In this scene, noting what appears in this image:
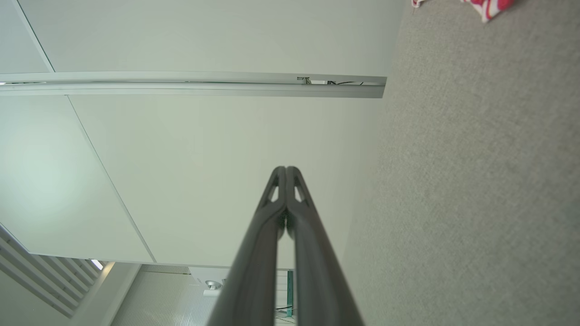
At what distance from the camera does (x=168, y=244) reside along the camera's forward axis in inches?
44.78

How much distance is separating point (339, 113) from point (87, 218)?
124.3 centimetres

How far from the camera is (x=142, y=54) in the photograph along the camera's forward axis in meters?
0.625

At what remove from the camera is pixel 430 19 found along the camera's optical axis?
0.777 feet

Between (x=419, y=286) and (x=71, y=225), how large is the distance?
1.493 meters

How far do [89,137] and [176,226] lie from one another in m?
0.511

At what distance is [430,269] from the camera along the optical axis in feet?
0.718

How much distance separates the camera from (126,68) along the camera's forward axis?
650mm

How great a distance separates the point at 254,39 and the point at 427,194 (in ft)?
1.848

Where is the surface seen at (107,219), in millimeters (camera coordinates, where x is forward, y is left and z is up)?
(1026, 860, -283)

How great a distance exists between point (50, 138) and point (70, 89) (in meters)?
0.260

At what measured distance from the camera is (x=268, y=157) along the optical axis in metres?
0.812

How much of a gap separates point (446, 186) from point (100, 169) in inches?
43.44

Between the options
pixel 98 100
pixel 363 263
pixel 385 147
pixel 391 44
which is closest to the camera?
pixel 385 147

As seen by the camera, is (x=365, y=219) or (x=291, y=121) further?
(x=291, y=121)

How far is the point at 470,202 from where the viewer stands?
17.4 cm

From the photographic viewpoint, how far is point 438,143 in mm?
214

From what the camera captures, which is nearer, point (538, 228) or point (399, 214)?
point (538, 228)

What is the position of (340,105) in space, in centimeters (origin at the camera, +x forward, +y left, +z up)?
(68.8, -15.5, 16.9)

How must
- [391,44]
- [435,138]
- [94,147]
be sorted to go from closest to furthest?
[435,138] < [391,44] < [94,147]

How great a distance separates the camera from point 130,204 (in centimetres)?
98.3

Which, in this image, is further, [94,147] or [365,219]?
[94,147]

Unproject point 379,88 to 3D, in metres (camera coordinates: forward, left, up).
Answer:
(0.655, -0.264, 0.209)
